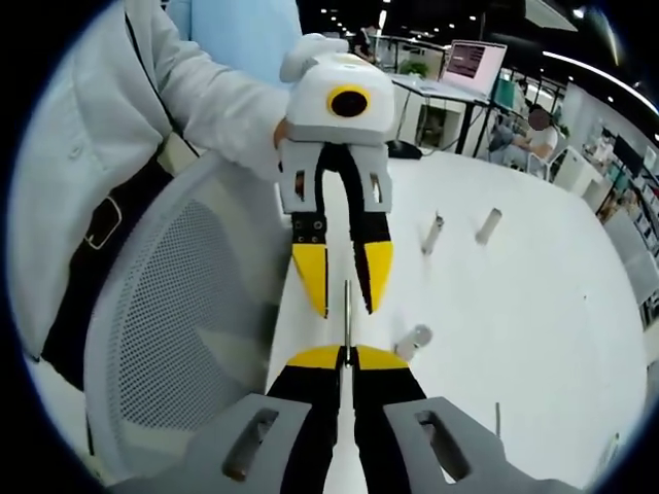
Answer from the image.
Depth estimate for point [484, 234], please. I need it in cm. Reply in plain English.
Measured from the camera, point [484, 234] is 30.3 centimeters away.
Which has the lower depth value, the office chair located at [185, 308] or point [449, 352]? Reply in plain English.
Of point [449, 352] and the office chair located at [185, 308], the one nearer the lens is the office chair located at [185, 308].
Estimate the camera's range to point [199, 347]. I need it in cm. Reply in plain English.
In camera coordinates, point [199, 347] has a depth of 17.8 centimeters.
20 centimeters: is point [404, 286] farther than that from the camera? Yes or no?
yes
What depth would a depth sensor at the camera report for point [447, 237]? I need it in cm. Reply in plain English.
The z-distance from the camera to point [447, 237] is 32.2 centimeters.
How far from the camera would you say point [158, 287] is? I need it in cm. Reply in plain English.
Along the camera's viewing axis, point [158, 287] is 14.9 centimeters out.
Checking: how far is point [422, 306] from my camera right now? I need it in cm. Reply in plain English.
The estimated depth of point [422, 306] from the camera is 24.9 centimeters.
